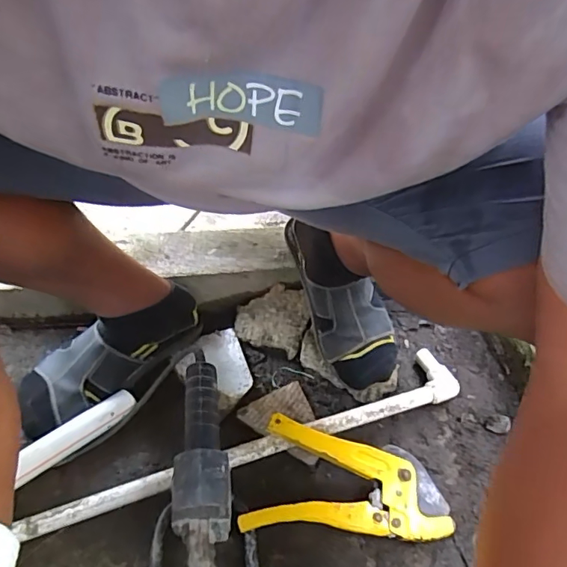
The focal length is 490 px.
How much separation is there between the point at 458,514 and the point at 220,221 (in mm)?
1050

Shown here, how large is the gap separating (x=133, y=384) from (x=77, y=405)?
0.070 metres

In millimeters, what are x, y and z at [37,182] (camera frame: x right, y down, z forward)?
(-214, -88, 426)

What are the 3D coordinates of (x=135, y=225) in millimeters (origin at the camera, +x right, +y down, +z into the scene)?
(-411, -161, 1360)

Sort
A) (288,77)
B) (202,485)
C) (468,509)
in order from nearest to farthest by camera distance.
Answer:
(288,77) < (202,485) < (468,509)

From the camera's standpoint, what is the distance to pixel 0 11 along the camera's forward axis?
0.638 feet

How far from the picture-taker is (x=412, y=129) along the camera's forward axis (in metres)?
0.227

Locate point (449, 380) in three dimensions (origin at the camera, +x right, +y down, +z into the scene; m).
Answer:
(0.216, 0.126, 0.636)

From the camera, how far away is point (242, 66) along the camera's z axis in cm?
22.0

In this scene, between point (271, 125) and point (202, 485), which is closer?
point (271, 125)

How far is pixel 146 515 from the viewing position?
519 mm

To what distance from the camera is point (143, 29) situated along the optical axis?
0.650 feet

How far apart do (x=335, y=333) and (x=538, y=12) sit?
488 millimetres

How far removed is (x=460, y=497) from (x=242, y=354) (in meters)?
0.317

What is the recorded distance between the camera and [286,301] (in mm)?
718

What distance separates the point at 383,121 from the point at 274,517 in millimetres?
427

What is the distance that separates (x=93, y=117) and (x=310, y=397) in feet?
1.574

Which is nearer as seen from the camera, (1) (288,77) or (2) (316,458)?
(1) (288,77)

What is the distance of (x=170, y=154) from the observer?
10.11 inches

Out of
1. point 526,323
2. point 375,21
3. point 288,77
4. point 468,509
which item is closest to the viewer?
point 375,21

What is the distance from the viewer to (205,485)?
1.401 feet

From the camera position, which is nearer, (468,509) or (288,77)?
(288,77)

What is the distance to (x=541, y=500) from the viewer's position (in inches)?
9.53
